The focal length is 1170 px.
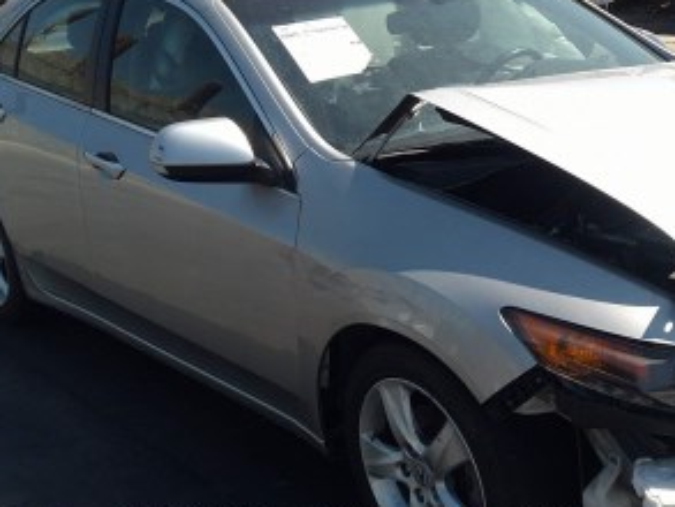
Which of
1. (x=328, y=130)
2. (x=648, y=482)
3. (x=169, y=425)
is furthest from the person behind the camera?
(x=169, y=425)

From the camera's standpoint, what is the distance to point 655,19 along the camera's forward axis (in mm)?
12079

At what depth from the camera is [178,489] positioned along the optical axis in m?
3.97

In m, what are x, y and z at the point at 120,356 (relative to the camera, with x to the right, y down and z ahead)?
(-0.90, 0.43, 5.10)

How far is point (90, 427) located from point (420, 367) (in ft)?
6.22

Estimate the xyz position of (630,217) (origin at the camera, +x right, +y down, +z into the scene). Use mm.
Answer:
(744, -91, 2911)

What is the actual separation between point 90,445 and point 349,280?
159 centimetres

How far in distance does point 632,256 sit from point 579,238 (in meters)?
0.16

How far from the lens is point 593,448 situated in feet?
9.14

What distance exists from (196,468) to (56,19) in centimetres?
195

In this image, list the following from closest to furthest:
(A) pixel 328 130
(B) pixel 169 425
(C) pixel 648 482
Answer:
1. (C) pixel 648 482
2. (A) pixel 328 130
3. (B) pixel 169 425

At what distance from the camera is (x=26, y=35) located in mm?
5079

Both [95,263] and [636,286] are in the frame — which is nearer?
[636,286]

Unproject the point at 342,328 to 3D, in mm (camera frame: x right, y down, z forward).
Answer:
(15, 207, 3255)

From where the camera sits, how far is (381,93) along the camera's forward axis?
372cm

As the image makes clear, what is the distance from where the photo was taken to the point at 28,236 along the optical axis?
16.3ft

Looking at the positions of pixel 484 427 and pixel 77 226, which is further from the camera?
pixel 77 226

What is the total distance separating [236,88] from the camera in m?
3.75

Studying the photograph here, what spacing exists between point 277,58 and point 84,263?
1.29 metres

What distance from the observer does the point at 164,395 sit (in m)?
4.67

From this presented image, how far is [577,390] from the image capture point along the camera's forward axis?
8.60 ft

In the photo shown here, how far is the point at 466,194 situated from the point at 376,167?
0.98ft
